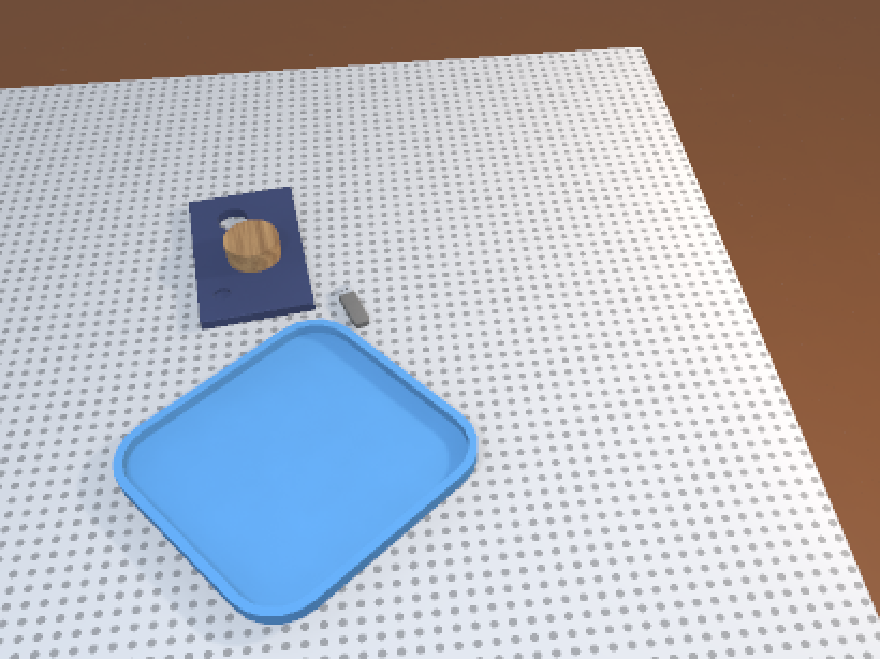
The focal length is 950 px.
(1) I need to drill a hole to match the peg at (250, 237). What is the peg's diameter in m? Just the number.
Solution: 0.051
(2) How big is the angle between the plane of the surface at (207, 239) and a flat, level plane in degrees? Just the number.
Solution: 0
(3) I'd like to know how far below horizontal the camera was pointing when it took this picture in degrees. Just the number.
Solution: 46
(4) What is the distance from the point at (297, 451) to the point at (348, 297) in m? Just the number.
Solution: 0.174
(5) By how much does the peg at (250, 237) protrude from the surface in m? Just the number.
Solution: 0.020
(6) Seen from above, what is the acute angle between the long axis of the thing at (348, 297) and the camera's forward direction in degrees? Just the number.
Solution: 23
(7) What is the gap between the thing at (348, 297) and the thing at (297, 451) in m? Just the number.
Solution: 0.011
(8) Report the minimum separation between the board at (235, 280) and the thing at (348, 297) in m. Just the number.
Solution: 0.022
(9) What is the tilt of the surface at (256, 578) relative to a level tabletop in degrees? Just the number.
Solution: 0
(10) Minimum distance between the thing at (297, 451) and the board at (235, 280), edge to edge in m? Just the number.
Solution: 0.023
